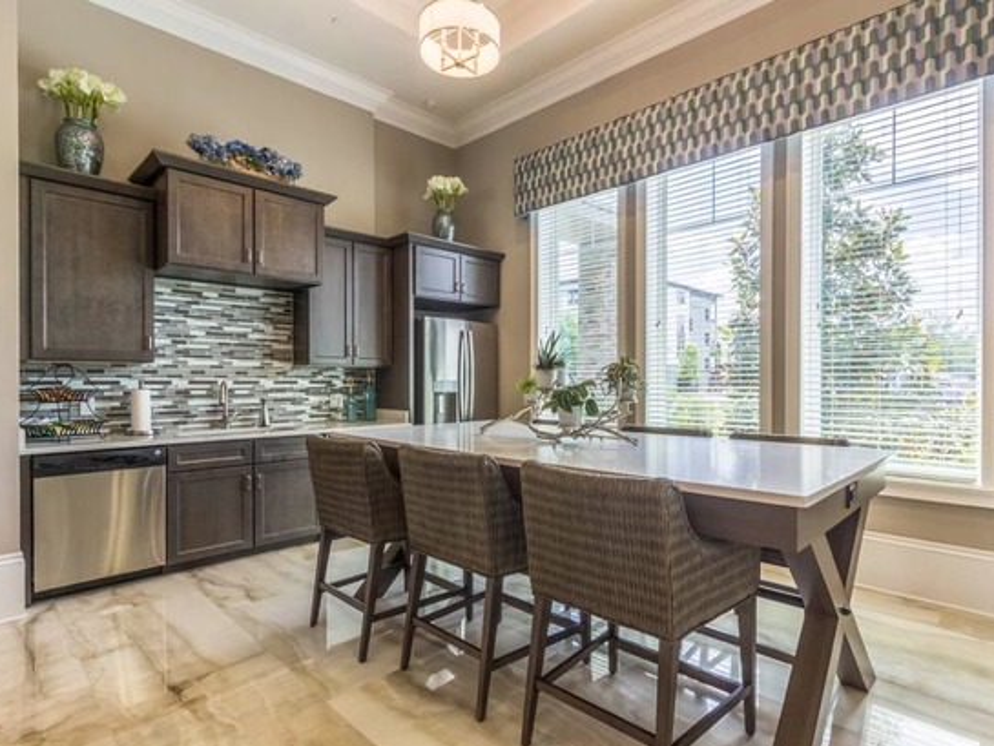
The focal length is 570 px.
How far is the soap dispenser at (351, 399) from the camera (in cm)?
466.2
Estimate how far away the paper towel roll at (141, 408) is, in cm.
342.8
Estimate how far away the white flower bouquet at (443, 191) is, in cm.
487.1
